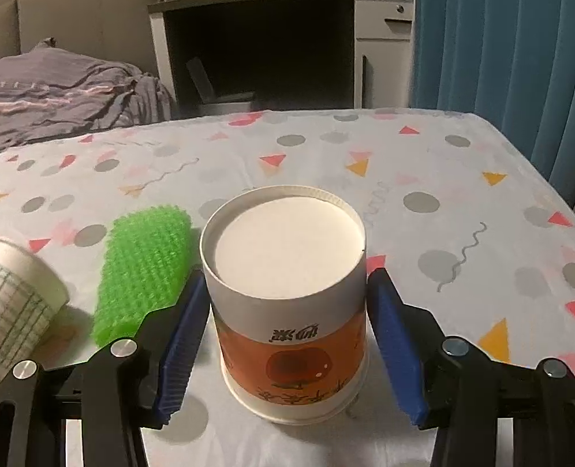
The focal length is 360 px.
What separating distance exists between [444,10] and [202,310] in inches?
42.38

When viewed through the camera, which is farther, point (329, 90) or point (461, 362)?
point (329, 90)

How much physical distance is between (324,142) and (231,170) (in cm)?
11.1

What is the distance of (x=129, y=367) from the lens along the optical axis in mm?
71

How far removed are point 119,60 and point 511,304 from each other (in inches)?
63.05

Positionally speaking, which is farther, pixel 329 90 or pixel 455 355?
pixel 329 90

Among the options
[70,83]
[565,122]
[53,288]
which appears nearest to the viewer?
[53,288]

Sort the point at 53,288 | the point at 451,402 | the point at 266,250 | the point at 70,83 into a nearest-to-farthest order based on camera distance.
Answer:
the point at 451,402 < the point at 266,250 < the point at 53,288 < the point at 70,83

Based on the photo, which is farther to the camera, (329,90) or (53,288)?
(329,90)

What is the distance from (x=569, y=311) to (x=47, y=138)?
1.114 meters

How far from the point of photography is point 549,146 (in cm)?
43.5

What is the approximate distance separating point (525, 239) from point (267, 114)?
35.6 centimetres

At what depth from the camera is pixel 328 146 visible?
380 mm

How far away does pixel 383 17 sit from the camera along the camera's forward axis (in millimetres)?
1012

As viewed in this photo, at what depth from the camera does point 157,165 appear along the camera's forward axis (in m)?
0.369

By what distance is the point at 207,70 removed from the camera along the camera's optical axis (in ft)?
4.688

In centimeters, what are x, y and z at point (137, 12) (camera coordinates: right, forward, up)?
(-64.6, 120.9, 91.8)

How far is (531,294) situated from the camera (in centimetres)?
20.3

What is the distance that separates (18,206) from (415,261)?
40.7 centimetres

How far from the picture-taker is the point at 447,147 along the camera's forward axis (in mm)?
368

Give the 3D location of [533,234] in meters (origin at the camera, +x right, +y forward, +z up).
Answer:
(0.206, 0.250, -0.006)

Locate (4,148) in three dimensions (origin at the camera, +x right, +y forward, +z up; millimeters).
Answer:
(-807, 757, 215)

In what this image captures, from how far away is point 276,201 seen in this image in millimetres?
122
